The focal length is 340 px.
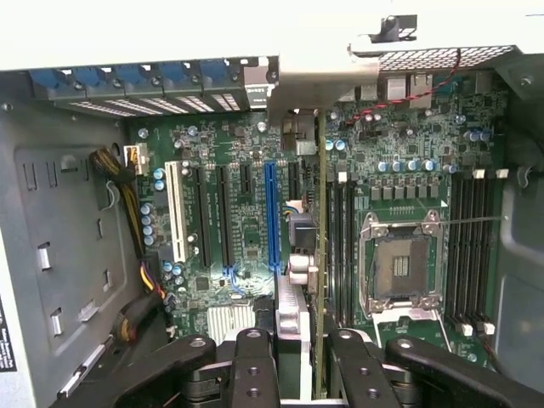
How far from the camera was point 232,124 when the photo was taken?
283 mm

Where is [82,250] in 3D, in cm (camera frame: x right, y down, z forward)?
(-12.2, 2.7, 21.5)

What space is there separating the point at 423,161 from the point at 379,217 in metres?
0.062

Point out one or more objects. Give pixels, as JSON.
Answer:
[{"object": "gpu", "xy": [321, 254]}]

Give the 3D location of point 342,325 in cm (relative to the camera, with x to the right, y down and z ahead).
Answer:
(6.6, 10.9, 31.2)

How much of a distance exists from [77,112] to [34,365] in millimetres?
149

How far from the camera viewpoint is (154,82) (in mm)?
172

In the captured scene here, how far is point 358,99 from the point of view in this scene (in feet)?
0.884

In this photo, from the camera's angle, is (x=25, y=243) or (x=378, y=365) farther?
(x=25, y=243)

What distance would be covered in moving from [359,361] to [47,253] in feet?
0.561

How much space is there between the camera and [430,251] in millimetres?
306

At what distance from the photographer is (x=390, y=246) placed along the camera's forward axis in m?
0.302

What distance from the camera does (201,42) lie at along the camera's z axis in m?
0.131

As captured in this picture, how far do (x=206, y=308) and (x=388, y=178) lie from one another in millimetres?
203

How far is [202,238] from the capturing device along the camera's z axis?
0.297 meters

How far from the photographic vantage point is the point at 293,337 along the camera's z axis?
4.56 inches

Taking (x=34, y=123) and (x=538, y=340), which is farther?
(x=538, y=340)

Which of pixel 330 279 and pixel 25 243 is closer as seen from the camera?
pixel 25 243
